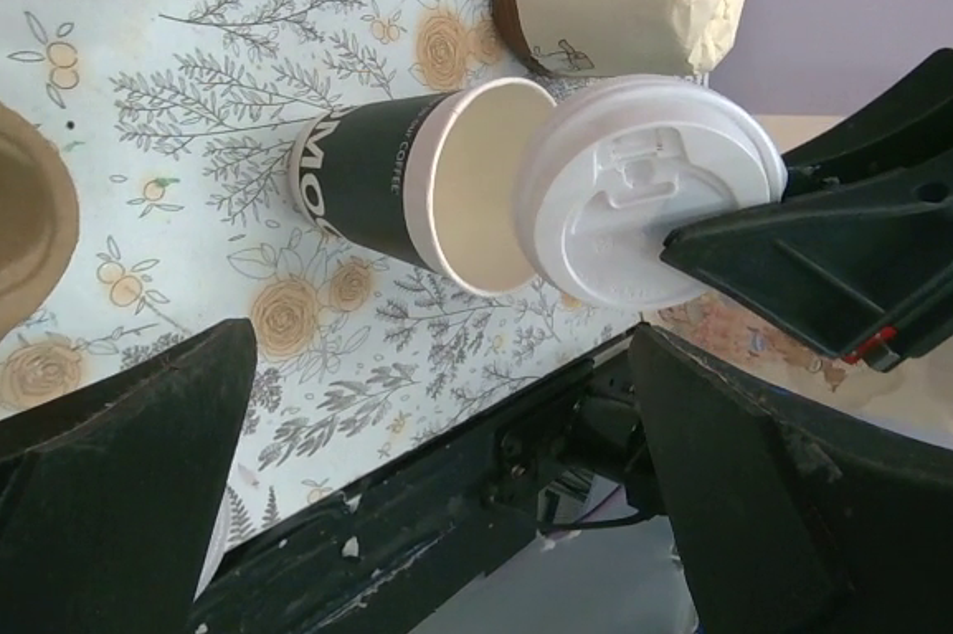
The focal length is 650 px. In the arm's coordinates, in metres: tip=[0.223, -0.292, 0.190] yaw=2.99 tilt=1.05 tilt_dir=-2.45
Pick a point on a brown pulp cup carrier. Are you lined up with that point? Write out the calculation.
Brown pulp cup carrier: pixel (5, 200)
Where the gripper would land if it went straight down: (127, 258)
Offset right in the picture ≈ -0.046 m
Offset up in the picture ≈ 0.027 m
Picture right, in the arm's axes = (cos(yaw), sin(yaw)) = (cos(2.99), sin(2.99)) = (-0.989, 0.151)
Picture up, in the arm's axes = (-sin(yaw), cos(yaw)) = (-0.151, -0.989)
Move = offset right * picture right + offset up * picture up = -0.046 * (-0.989, 0.151) + 0.027 * (-0.151, -0.989) = (0.041, -0.034) m
Target = tip + move = (0.223, -0.292) + (0.041, -0.034) = (0.264, -0.326) m
Distance to move = sqrt(0.041^2 + (-0.034)^2) = 0.053 m
Lined up (within 0.02 m)? 0.053 >= 0.02, so no
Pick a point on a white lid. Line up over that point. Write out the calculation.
White lid: pixel (640, 156)
Where the gripper would land if it went straight down: (127, 258)
Offset right in the picture ≈ 0.082 m
Offset up in the picture ≈ 0.041 m
Picture right, in the arm's axes = (cos(yaw), sin(yaw)) = (cos(2.99), sin(2.99)) = (-0.989, 0.151)
Picture up, in the arm's axes = (-sin(yaw), cos(yaw)) = (-0.151, -0.989)
Move = offset right * picture right + offset up * picture up = 0.082 * (-0.989, 0.151) + 0.041 * (-0.151, -0.989) = (-0.087, -0.028) m
Target = tip + move = (0.223, -0.292) + (-0.087, -0.028) = (0.136, -0.320) m
Distance to move = sqrt((-0.087)^2 + (-0.028)^2) = 0.091 m
Lined up already (within 0.02 m)? 0.091 >= 0.02, so no
